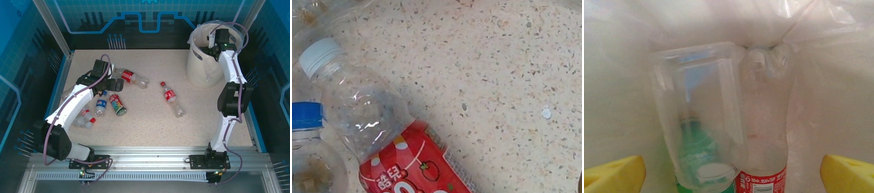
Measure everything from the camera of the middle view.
Question: According to the camera on the gripper, do we move up or down to point at the blue-capped bottle at [301, 190]?
A: up B: down
Answer: B

Question: on the wrist cam picture how far up or down is the colourful-labelled bottle at [425, 186] from where the fingers aim
A: up: 4 inches B: down: 4 inches
Answer: B

Question: Need depth of the colourful-labelled bottle at [425, 186] from the camera.
A: 13 inches B: 8 inches C: 3 inches D: 5 inches
Answer: B

